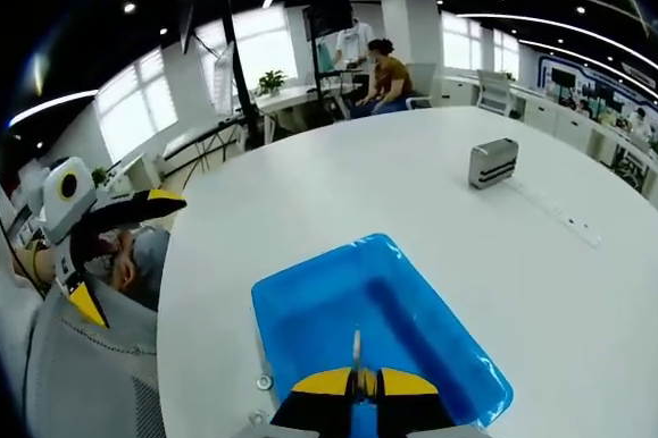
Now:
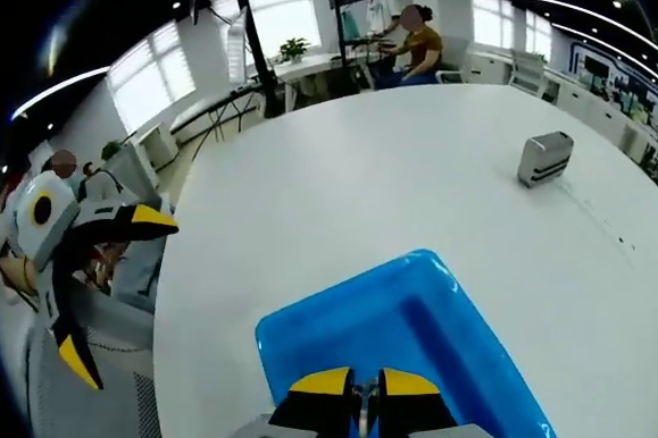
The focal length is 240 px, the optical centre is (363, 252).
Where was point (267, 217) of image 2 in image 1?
[256, 226]
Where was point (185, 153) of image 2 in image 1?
[169, 185]
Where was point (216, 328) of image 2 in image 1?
[213, 313]
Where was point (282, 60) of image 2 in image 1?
[261, 93]
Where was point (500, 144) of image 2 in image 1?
[456, 157]
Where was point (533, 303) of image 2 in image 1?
[483, 273]
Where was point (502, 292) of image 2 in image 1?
[454, 266]
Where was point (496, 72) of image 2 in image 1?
[464, 94]
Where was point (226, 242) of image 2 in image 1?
[221, 247]
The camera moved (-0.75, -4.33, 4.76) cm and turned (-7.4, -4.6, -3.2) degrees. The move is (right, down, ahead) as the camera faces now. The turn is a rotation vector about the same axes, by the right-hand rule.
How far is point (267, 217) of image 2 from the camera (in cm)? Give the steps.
In image 1: (256, 226)
Lens distortion: too large to triangulate
Estimated depth ≈ 27.0 cm
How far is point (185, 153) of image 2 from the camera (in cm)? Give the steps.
In image 1: (169, 185)
Lens distortion: too large to triangulate
Estimated depth ≈ 255.6 cm
